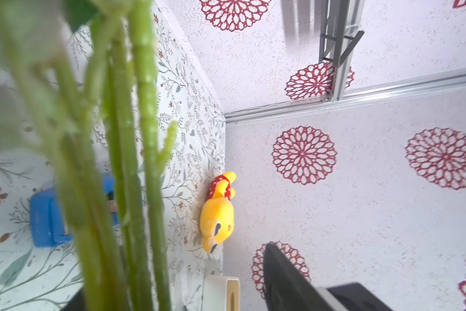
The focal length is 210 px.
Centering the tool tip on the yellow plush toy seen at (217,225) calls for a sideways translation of 4 centimeters right.
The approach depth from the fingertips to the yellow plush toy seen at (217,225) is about 29 centimeters.
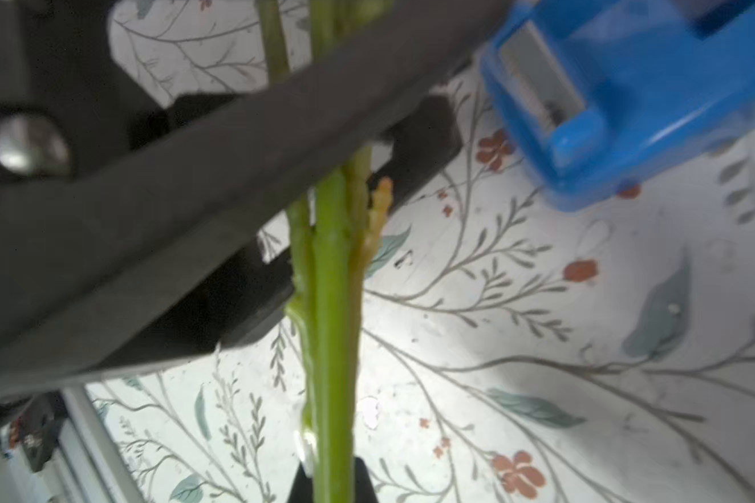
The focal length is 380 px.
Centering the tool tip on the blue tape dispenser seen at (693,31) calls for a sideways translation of 8 centimeters right.
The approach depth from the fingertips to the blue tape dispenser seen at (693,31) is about 3 centimeters.
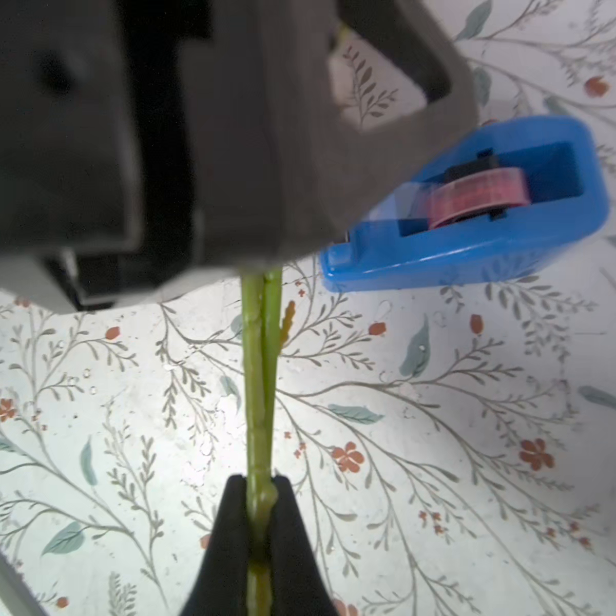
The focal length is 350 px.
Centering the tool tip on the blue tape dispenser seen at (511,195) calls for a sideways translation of 10 centimeters right.
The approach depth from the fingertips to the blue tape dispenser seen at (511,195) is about 8 centimeters.
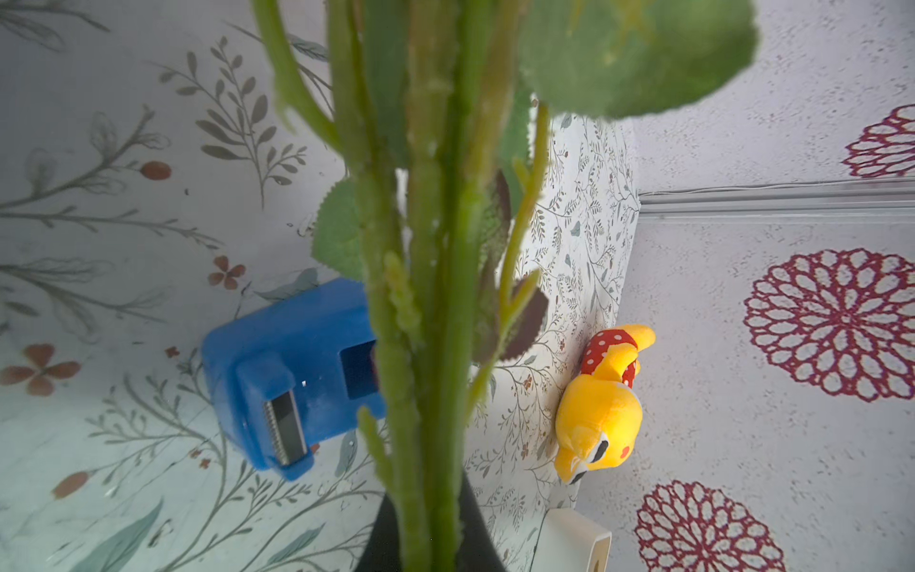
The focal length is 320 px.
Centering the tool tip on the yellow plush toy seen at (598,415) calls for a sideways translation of 17 centimeters right.
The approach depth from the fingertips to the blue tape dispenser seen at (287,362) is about 3 centimeters.
